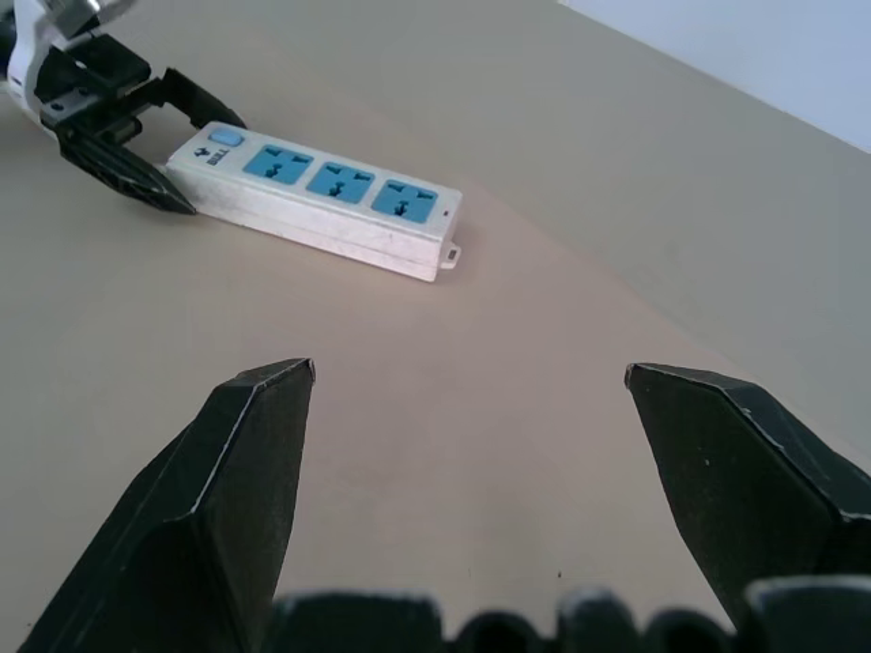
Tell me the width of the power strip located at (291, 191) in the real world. 61 millimetres
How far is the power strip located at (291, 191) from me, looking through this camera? 317 millimetres
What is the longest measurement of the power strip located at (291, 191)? 173 millimetres
